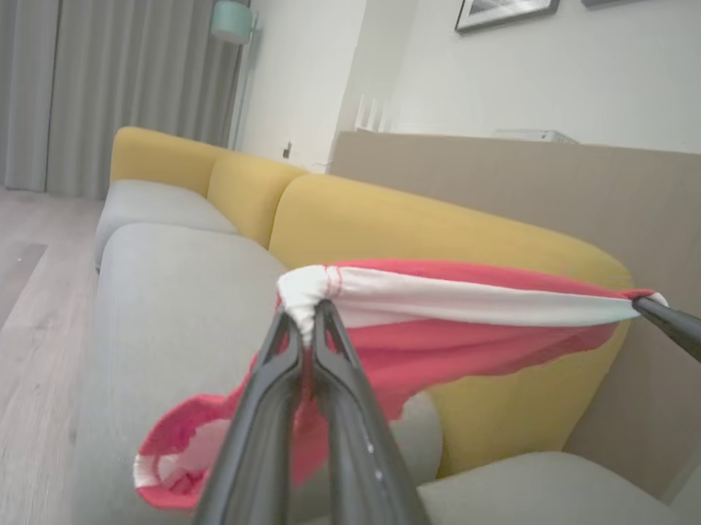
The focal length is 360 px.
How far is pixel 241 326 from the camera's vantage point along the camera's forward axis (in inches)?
26.27

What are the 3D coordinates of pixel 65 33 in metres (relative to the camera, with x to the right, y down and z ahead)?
(-2.196, -1.793, 2.494)

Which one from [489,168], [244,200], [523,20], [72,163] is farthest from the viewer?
[72,163]

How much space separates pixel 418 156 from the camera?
1307mm

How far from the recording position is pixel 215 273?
0.907 meters

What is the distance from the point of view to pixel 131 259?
880 millimetres

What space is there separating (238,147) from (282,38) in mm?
920

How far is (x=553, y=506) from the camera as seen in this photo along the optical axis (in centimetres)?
43.6

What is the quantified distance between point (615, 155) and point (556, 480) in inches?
27.42

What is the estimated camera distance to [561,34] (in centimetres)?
118.3

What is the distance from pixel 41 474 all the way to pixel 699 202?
137.4cm

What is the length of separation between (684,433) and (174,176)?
2.700m

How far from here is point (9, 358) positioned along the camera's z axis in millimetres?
847

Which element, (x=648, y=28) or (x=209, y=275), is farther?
(x=648, y=28)

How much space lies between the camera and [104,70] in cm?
272.1

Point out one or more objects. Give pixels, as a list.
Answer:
- garment (451, 329)

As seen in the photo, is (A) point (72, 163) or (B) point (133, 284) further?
(A) point (72, 163)

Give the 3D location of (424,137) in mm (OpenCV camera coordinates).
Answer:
(253, -433, 1294)
